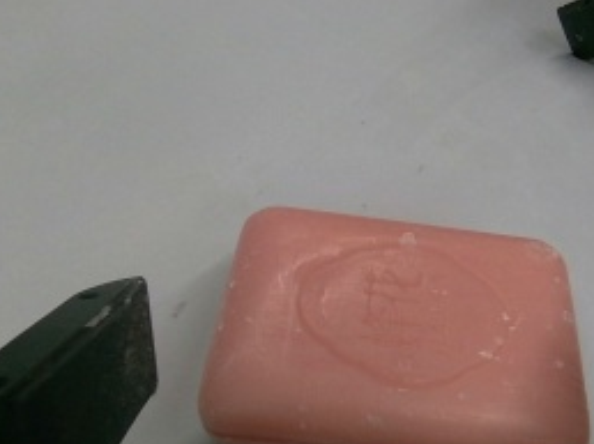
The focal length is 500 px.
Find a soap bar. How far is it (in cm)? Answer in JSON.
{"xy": [397, 357], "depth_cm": 9.9}
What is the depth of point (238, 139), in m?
0.16
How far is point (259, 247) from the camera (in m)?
0.11
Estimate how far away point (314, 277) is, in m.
0.11
